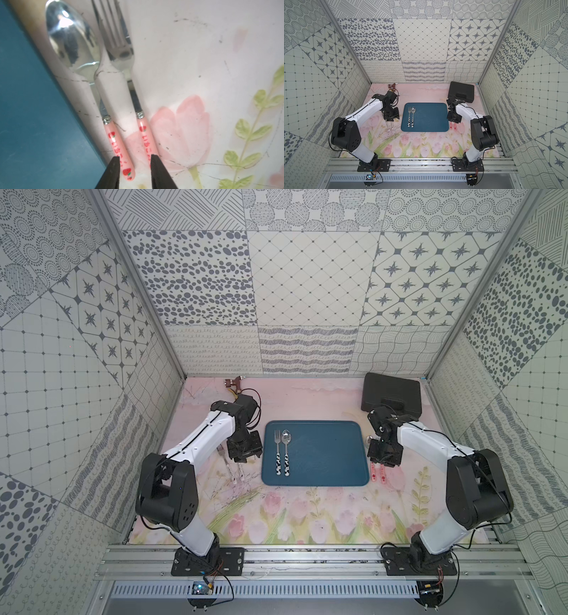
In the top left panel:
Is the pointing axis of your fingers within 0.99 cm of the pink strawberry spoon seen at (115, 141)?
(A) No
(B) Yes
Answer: (A) No
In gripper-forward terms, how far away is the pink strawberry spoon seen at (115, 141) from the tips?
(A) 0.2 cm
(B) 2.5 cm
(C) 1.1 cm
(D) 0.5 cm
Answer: (B) 2.5 cm
